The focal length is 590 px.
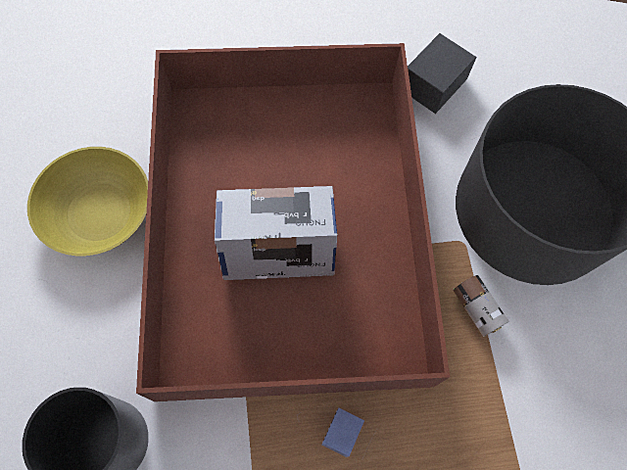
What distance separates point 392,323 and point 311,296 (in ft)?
0.317

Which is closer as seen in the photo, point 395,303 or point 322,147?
point 395,303

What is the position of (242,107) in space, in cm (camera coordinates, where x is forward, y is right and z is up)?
(75.9, -9.2, 16.6)

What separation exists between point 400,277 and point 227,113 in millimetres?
305

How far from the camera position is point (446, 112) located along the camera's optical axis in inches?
30.23

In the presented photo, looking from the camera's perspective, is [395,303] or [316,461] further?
[395,303]

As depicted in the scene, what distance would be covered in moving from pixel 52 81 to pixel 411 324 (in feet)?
1.829

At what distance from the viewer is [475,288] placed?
0.644 m

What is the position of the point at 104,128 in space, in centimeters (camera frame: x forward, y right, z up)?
(74.7, -26.7, 13.5)

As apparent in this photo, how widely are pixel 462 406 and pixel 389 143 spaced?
0.328 metres

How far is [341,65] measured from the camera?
739 mm

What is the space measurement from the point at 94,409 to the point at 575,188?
61.5cm

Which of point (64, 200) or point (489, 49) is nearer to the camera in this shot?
point (64, 200)

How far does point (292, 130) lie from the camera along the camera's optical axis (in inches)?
29.42

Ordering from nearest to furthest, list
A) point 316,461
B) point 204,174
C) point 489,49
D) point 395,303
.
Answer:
point 316,461
point 395,303
point 204,174
point 489,49

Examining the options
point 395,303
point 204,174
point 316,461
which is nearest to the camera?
point 316,461

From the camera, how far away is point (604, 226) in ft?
2.322

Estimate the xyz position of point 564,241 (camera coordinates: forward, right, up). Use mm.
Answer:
(699, 300, -8)

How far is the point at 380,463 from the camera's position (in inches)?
23.84

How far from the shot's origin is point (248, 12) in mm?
822

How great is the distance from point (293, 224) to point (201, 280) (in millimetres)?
142

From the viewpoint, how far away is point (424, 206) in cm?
63.3

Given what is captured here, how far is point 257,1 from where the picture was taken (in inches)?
32.65
